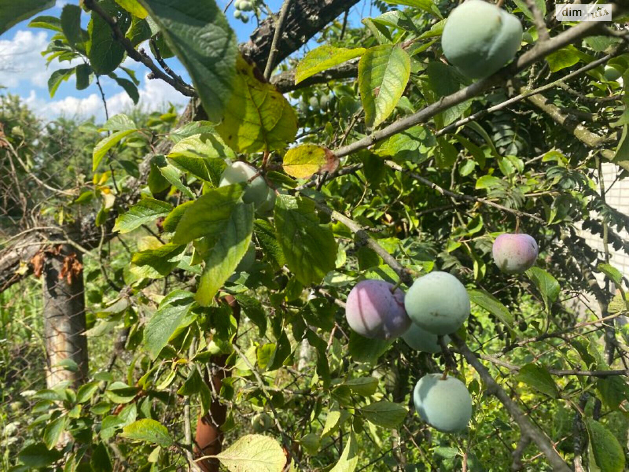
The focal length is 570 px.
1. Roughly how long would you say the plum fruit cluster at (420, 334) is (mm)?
My estimate is 106 millimeters.
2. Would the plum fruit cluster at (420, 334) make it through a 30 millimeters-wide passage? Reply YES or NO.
NO
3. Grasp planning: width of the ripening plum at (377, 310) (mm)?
My estimate is 37 millimeters.
